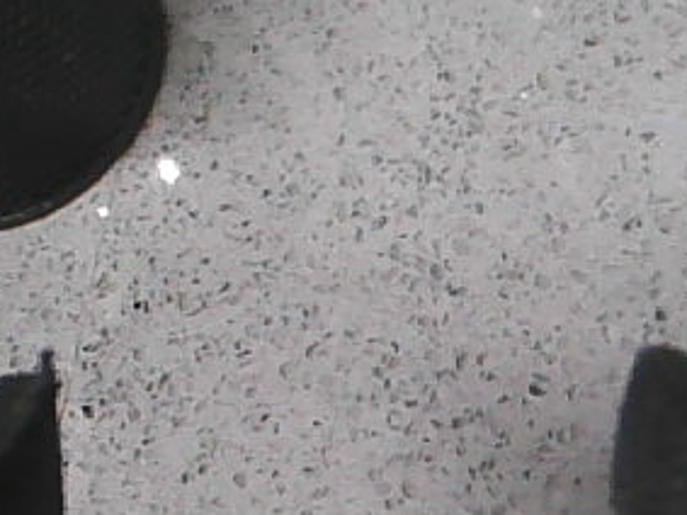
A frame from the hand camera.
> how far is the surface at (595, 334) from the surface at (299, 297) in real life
6.2 centimetres
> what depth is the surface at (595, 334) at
23.3 centimetres
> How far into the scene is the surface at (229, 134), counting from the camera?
27.2 centimetres
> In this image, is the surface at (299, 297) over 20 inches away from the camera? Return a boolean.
false
